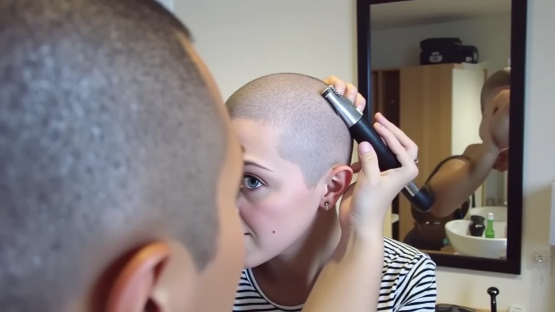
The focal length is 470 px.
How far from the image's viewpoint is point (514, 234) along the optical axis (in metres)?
1.50

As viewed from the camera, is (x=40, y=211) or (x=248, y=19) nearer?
(x=40, y=211)

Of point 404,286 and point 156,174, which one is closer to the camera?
point 156,174

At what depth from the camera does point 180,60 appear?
0.37 metres

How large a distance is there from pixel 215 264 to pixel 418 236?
1373mm

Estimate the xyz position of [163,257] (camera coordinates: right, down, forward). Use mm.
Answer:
(-81, 72, 332)

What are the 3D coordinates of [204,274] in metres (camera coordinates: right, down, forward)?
(-0.06, 0.10, 0.38)

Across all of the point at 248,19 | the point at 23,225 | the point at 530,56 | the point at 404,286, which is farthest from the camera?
the point at 248,19

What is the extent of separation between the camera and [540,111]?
145 cm

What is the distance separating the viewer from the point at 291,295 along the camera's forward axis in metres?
0.89

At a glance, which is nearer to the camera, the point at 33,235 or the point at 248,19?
the point at 33,235

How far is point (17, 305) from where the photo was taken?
0.30m

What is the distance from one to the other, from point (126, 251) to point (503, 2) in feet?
4.85

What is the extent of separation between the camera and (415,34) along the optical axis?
1.59m

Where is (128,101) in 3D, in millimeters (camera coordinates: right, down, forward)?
(-103, -38, 324)

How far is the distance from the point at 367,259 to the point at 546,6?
114 cm

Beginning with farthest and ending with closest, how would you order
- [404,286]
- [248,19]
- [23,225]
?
[248,19]
[404,286]
[23,225]

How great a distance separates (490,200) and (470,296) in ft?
1.15

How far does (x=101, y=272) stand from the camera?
32cm

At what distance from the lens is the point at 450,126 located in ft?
5.13

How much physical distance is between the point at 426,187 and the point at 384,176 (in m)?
0.85

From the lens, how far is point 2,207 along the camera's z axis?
29 centimetres

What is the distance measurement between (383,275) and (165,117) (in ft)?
1.96
